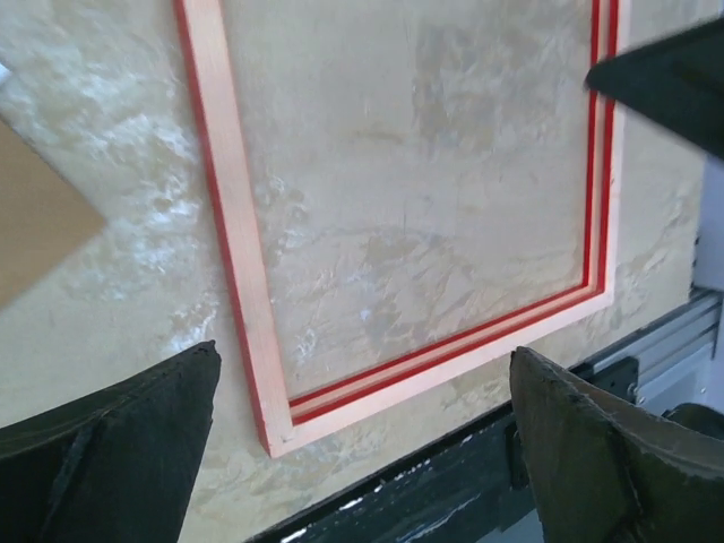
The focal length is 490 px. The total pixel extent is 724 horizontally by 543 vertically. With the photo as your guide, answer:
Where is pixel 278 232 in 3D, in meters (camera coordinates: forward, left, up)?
(0.277, 0.046, 0.022)

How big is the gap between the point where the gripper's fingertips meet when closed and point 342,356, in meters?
0.172

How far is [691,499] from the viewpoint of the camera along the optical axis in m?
0.058

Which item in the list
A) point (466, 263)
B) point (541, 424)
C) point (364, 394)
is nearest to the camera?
point (541, 424)

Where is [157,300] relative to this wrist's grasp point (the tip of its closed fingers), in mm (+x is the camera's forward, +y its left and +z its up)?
(103, 104, 11)

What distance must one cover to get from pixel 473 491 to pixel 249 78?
36.8 centimetres

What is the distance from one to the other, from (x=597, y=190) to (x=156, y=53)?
0.352 m

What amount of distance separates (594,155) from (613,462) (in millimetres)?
382

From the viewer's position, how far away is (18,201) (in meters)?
0.211

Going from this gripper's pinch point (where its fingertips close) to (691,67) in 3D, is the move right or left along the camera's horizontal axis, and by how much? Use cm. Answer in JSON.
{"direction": "right", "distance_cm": 12.9}

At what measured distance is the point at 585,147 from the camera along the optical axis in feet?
1.317

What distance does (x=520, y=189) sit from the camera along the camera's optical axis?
371 millimetres

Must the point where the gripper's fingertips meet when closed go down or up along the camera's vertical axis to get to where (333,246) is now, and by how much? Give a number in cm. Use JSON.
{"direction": "up", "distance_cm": 4.1}

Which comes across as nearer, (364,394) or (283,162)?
(283,162)

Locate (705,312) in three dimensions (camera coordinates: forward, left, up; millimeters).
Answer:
(589, -438, -53)

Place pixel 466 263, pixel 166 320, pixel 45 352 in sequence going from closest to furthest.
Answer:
pixel 45 352 → pixel 166 320 → pixel 466 263

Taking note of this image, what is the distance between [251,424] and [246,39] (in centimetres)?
21.3

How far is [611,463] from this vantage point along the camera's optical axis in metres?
0.080

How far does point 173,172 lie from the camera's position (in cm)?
24.3

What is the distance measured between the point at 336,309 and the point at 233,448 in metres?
0.102

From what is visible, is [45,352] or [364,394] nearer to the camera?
[45,352]

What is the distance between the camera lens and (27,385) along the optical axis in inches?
9.04

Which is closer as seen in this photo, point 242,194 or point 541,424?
point 541,424

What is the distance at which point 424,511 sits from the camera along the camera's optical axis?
0.391 meters

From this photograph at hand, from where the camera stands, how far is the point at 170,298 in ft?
0.833

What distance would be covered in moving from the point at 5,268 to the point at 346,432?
0.703 feet

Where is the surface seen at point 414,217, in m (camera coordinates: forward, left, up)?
(0.324, -0.036, 0.036)
